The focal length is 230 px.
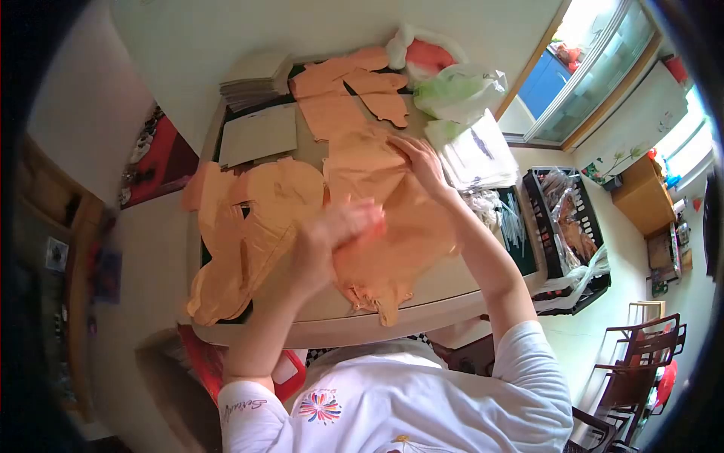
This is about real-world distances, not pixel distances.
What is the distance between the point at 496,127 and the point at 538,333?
0.692 m

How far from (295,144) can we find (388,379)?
548mm

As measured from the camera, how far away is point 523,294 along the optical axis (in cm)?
29.2

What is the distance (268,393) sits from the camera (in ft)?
0.784

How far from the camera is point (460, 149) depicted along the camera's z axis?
0.559m

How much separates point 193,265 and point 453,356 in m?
0.897

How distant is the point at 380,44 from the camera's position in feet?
2.363

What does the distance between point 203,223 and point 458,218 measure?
0.565 metres

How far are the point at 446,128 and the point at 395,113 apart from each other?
0.489 ft

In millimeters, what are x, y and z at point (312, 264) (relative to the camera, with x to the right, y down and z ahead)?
(-58, 41, 235)

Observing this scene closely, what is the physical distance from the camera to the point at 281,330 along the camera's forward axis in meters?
0.282

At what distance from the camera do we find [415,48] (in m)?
0.648

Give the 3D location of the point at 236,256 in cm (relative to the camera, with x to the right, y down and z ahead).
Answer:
(-29.3, 7.1, 45.4)

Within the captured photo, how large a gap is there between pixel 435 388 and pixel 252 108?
789 millimetres

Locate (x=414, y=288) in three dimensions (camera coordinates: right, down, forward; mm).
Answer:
(93, 128, 444)

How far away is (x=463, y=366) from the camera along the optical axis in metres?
0.686

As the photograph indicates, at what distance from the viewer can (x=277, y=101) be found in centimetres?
57.6

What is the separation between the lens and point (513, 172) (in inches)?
21.82
